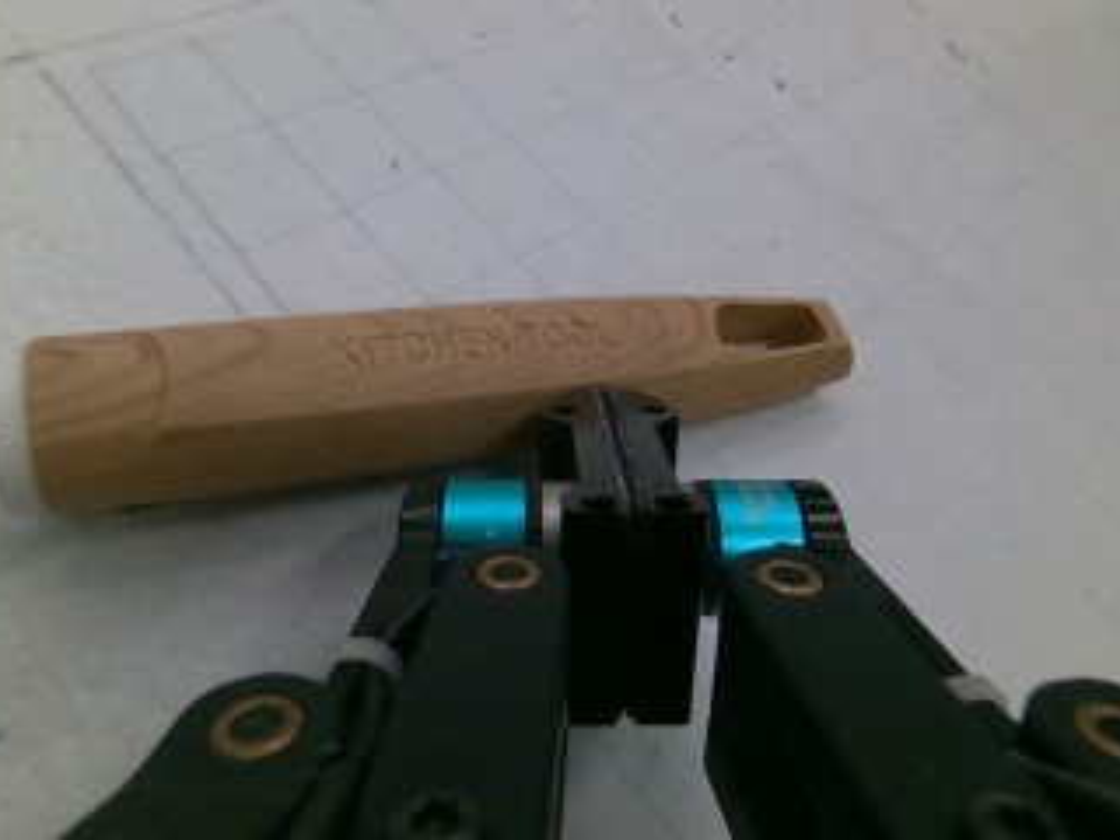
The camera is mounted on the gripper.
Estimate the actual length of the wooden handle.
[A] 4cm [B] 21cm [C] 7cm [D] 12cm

D

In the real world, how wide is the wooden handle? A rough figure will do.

2cm

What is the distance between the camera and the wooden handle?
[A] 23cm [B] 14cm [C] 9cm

C

